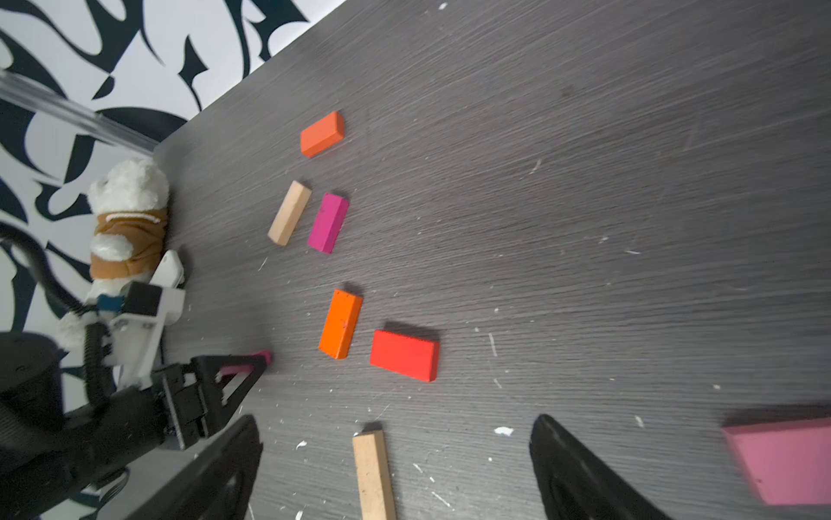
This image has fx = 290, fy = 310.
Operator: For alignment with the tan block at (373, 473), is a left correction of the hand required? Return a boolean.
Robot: true
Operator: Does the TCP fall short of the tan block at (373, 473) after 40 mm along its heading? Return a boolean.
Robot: true
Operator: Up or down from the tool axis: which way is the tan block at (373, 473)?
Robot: down
